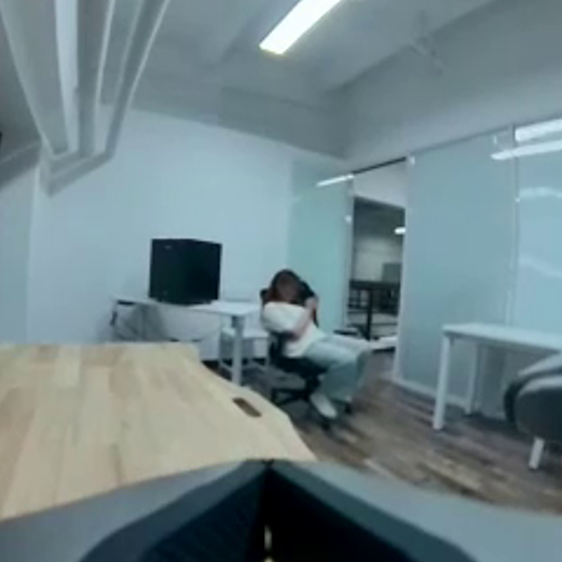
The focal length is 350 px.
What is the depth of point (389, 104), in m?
3.809
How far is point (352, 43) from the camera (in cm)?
339.4
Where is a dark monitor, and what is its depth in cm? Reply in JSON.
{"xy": [186, 265], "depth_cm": 265.8}
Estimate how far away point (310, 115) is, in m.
4.281
